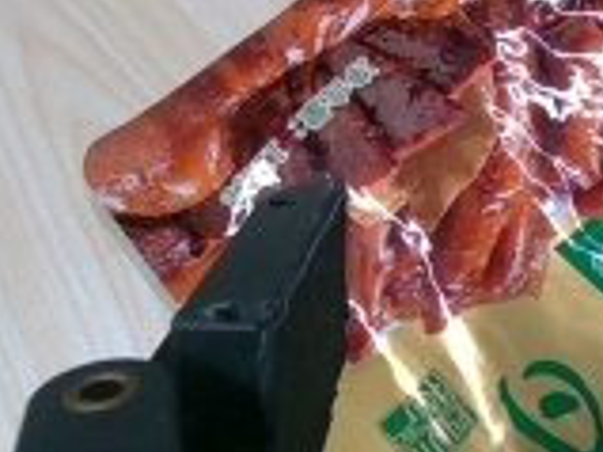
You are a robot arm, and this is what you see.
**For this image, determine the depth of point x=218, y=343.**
73 mm

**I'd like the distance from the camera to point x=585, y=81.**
155 mm

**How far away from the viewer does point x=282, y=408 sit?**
76 mm

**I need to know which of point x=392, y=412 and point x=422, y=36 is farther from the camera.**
point x=422, y=36

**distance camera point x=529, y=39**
164 mm

